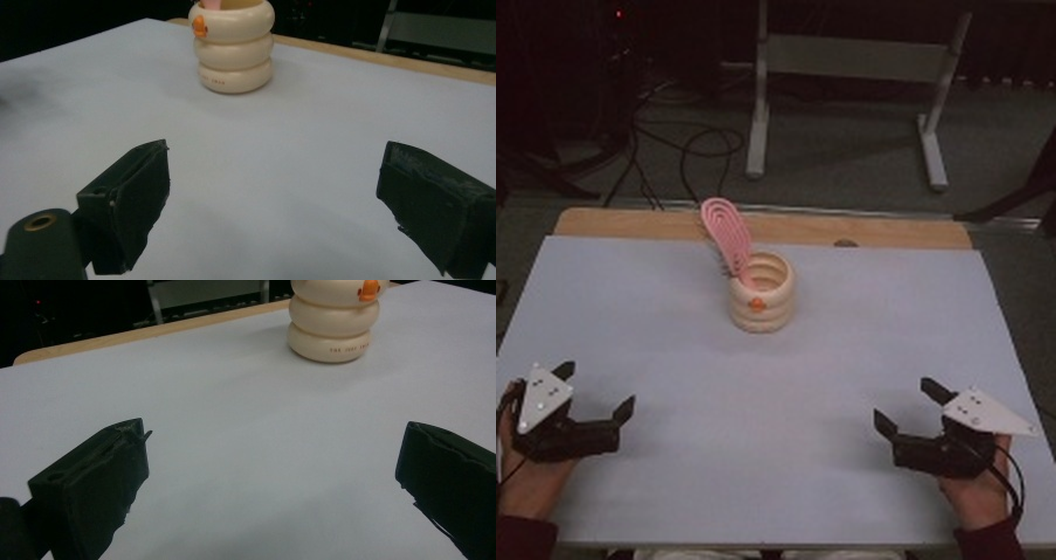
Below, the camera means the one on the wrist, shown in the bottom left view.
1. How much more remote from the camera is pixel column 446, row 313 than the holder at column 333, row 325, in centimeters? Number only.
14.8
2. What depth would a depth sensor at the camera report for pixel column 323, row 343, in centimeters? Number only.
28.6
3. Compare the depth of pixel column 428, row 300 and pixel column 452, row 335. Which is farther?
pixel column 428, row 300
